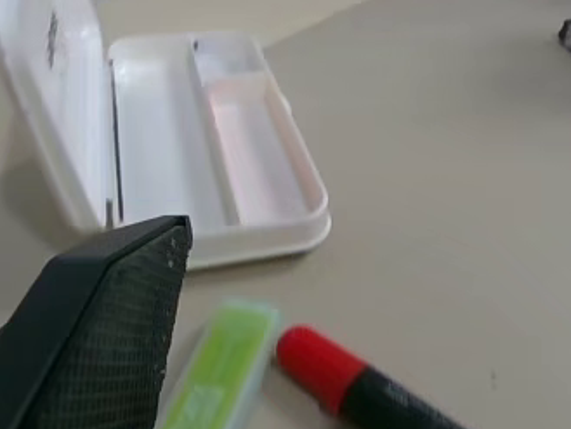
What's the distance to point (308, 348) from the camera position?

0.224m.

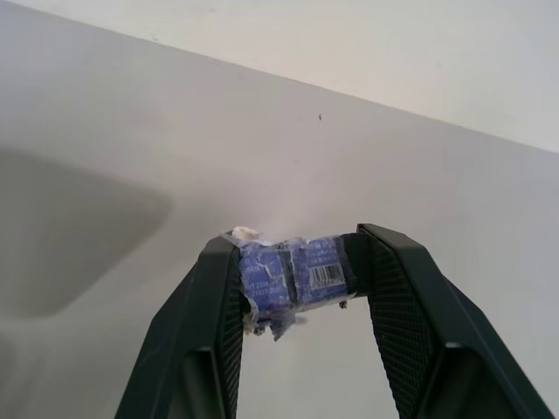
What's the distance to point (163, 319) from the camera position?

0.065m.

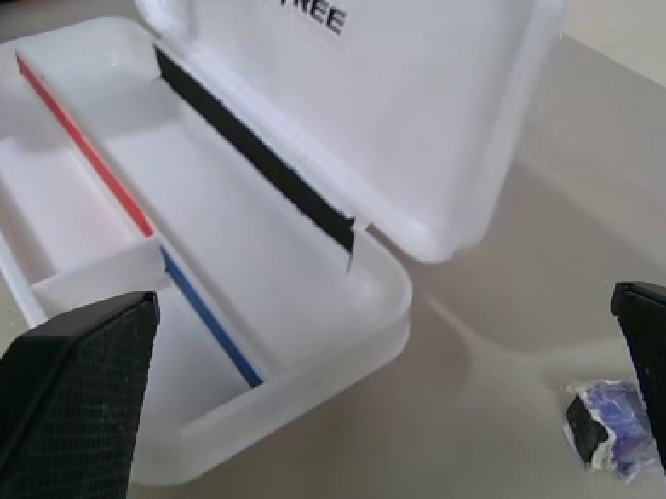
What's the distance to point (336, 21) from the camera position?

0.199m.

